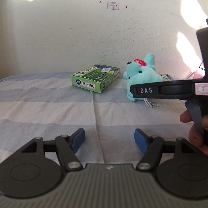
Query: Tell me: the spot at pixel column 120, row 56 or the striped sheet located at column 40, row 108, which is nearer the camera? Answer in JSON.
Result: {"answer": "striped sheet located at column 40, row 108"}
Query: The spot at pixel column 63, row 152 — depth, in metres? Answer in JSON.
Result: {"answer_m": 0.074}
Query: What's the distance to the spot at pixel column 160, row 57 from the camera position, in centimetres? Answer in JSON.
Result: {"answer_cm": 35.6}
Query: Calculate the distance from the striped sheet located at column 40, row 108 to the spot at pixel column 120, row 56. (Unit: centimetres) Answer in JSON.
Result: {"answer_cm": 27.6}
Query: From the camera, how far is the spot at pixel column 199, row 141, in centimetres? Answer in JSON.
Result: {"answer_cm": 9.4}
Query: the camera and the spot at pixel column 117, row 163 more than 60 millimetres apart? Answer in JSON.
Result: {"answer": true}
